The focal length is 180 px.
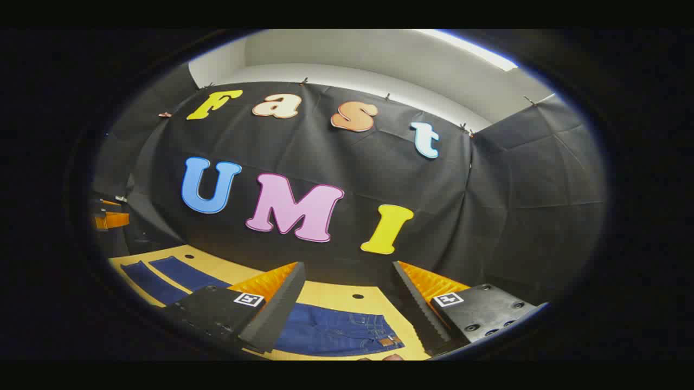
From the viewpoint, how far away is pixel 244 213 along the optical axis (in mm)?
646

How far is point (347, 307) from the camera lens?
582 millimetres

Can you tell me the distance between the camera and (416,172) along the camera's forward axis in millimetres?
783

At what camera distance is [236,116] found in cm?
62.5

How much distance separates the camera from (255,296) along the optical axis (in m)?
0.065

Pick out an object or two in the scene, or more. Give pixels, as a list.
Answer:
- counter [325,292]

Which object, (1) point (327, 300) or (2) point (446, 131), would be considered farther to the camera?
(2) point (446, 131)

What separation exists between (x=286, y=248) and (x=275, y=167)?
1.320ft

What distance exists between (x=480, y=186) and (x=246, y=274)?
1304 mm

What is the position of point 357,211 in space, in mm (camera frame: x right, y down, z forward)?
(38, 58, 722)

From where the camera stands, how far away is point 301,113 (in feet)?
2.402

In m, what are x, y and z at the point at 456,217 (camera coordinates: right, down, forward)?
(0.572, 0.109, 0.787)

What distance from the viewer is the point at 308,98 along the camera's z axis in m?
0.750

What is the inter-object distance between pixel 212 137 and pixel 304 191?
54.6cm

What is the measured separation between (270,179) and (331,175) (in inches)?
10.03

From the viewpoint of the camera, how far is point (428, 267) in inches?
29.40
